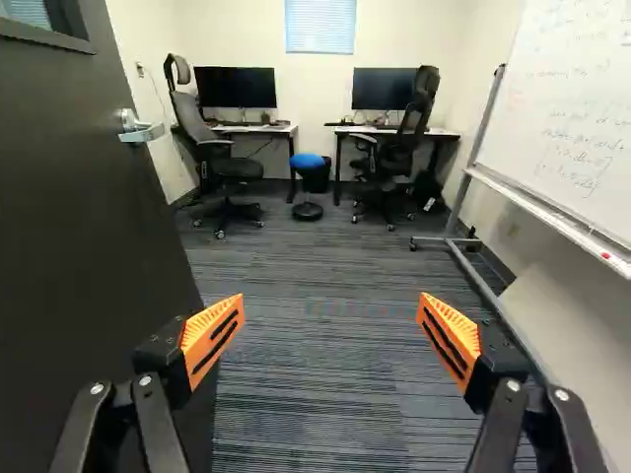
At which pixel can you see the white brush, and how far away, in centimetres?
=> I don't see a white brush.
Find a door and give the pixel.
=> (x=80, y=247)
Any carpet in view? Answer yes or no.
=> Yes
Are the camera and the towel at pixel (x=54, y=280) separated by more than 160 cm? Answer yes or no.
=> I can't spot any towel.
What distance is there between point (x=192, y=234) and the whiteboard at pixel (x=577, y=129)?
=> 248.6 cm
